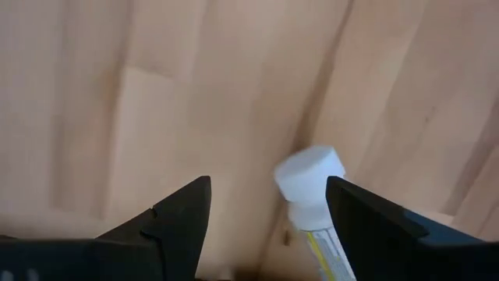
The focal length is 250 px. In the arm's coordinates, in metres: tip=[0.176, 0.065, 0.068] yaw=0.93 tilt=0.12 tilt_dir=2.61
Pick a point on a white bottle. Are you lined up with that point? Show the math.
White bottle: pixel (302, 174)
Where the gripper would land: (263, 140)
Offset right in the image ≈ 0.023 m
Offset up in the image ≈ -0.014 m
Image right, in the arm's axes = (cos(yaw), sin(yaw)) = (cos(0.93), sin(0.93)) = (0.598, 0.802)
Image up, in the arm's axes = (-sin(yaw), cos(yaw)) = (-0.802, 0.598)
Move = offset right × image right + offset up × image up = 0.023 × (0.598, 0.802) + (-0.014) × (-0.802, 0.598) = (0.025, 0.010) m
New position = tip + move = (0.176, 0.065) + (0.025, 0.010) = (0.201, 0.075) m
Length of the move = √(0.025² + 0.010²) = 0.027 m
Lined up (within 0.02 m)? 0.027 ≥ 0.02, so no
